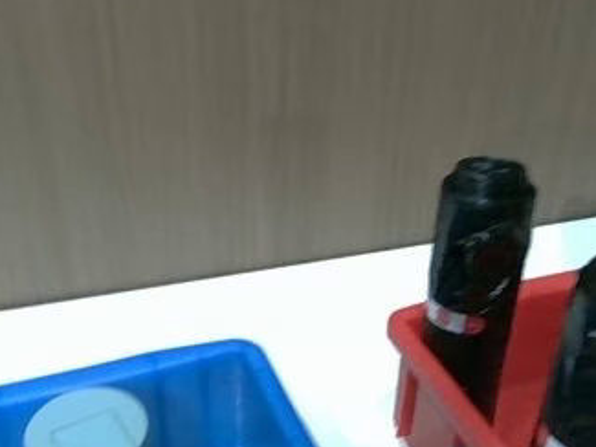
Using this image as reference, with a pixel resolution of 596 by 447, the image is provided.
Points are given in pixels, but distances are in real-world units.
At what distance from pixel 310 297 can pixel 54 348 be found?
175 mm

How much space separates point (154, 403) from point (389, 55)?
0.28 m

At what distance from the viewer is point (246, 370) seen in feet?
1.10

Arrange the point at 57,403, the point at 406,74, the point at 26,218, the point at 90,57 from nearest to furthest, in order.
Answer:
1. the point at 57,403
2. the point at 90,57
3. the point at 26,218
4. the point at 406,74

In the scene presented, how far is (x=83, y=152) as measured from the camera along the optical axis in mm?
440

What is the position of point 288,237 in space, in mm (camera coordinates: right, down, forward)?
(-7, 10, 529)

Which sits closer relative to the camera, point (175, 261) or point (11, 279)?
point (11, 279)

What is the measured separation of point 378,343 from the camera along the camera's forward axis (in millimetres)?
464

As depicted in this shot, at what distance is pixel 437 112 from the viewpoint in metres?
0.52

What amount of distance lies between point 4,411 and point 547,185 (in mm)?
454

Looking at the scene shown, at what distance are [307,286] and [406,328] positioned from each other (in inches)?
6.52

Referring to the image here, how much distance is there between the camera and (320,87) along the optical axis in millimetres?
478

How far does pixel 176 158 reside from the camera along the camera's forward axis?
1.528 ft

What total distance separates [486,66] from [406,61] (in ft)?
0.21

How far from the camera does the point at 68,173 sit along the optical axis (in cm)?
44.3

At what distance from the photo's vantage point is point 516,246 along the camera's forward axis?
0.31 metres

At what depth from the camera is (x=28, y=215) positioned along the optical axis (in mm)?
446

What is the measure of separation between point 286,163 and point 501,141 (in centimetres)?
17.2

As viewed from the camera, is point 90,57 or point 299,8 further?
point 299,8

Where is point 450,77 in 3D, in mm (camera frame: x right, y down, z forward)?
(105, -101, 511)

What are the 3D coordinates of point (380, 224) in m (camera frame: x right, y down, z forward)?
(0.062, 0.001, 0.555)

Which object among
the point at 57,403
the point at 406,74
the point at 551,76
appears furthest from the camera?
the point at 551,76

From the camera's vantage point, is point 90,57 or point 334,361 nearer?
point 90,57
